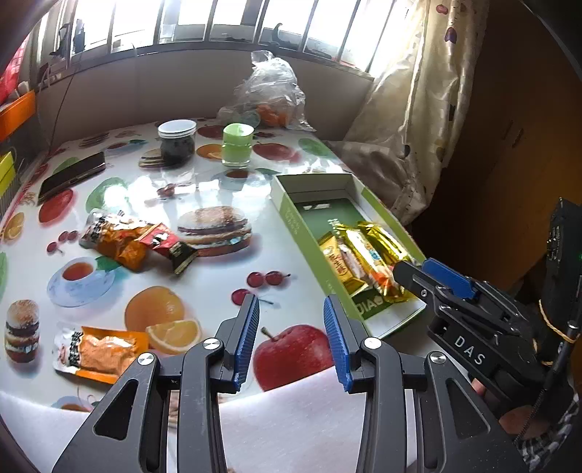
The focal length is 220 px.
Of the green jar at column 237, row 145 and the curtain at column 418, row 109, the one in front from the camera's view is the green jar.
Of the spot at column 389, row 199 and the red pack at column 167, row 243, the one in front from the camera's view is the red pack at column 167, row 243.
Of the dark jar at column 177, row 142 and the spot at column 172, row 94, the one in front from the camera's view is the dark jar at column 177, row 142.
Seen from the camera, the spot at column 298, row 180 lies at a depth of 32 centimeters.
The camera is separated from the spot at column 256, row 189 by 33 centimeters.
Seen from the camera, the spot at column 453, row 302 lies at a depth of 10 centimeters.
